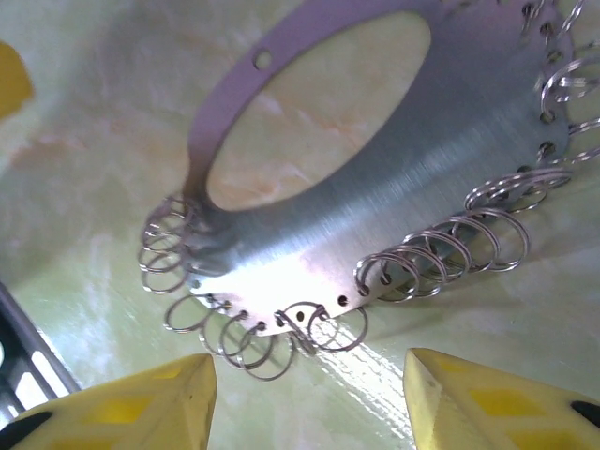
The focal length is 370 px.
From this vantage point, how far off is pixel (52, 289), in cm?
approximately 21.9 cm
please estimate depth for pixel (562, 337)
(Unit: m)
approximately 0.115 m
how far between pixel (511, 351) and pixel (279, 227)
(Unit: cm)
approximately 9.6 cm
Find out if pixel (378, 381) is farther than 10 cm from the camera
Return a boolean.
true
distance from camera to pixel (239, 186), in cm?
approximately 16.5 cm
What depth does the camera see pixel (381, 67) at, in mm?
approximately 139 mm
